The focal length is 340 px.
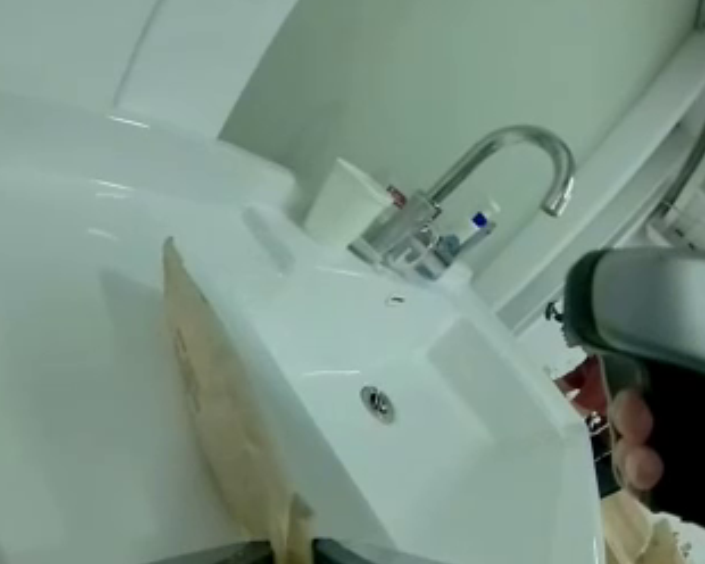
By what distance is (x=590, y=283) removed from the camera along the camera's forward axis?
0.259ft

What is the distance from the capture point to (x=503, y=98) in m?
0.776

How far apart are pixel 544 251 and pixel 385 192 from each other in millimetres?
1413

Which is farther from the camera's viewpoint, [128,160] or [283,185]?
[283,185]

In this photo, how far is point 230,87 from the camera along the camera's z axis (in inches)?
10.69

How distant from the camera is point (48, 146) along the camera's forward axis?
0.577ft

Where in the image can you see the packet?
(214, 412)

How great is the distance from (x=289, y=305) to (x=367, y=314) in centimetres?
14.4

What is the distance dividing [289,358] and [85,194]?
0.247 m

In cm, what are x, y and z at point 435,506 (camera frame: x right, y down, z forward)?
(11.7, 27.7, 37.5)

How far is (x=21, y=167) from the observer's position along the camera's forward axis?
16.2cm

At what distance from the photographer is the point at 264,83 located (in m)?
0.425

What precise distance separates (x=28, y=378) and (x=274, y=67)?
1.478 feet

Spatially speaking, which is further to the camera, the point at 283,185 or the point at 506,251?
the point at 506,251

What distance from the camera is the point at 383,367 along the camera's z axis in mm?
543

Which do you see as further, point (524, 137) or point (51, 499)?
point (524, 137)

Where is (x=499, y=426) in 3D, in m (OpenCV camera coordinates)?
(0.301, 0.270, 0.626)

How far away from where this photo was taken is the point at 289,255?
11.89 inches
